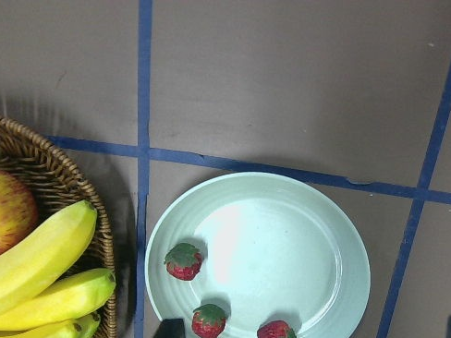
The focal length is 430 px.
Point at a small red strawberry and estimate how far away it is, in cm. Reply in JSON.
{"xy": [182, 262], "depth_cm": 36.7}
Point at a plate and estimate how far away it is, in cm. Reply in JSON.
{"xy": [283, 251], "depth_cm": 38.3}
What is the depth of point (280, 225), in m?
0.374
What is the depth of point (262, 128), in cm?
35.3
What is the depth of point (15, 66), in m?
0.347
